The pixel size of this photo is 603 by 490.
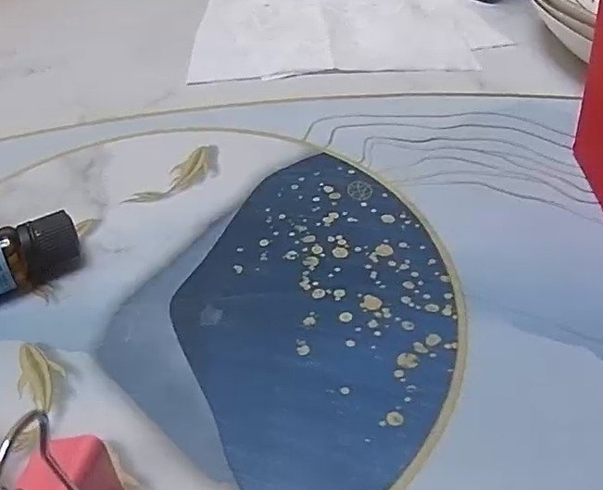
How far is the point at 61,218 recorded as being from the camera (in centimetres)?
26.2

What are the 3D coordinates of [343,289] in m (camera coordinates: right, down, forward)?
(0.015, 0.016, 0.252)

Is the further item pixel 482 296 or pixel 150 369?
pixel 482 296

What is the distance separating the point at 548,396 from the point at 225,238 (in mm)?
139

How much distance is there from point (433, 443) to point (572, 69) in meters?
0.289

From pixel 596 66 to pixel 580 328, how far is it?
12.3 cm

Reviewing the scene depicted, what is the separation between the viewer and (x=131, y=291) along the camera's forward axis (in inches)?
10.15

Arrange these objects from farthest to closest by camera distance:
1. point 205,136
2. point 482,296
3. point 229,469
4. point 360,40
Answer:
point 360,40 → point 205,136 → point 482,296 → point 229,469

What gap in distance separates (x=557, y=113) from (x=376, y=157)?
0.369 feet

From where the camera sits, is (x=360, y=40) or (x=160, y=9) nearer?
(x=360, y=40)

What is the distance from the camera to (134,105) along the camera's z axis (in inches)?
14.79

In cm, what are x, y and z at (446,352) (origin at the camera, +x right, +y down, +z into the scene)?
(4.9, 3.5, 22.7)

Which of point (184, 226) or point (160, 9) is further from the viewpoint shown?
point (160, 9)

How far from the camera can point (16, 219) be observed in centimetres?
30.2

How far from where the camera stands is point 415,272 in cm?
25.8

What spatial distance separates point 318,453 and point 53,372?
0.323ft

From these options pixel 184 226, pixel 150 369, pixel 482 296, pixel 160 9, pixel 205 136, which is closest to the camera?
pixel 150 369

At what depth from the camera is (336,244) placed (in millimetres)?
272

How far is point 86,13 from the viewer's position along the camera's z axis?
0.510m

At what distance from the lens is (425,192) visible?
0.297 m

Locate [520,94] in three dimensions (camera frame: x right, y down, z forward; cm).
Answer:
(12.1, -8.8, 36.8)

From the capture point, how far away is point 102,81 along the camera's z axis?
1.329ft

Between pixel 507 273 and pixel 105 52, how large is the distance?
311 millimetres
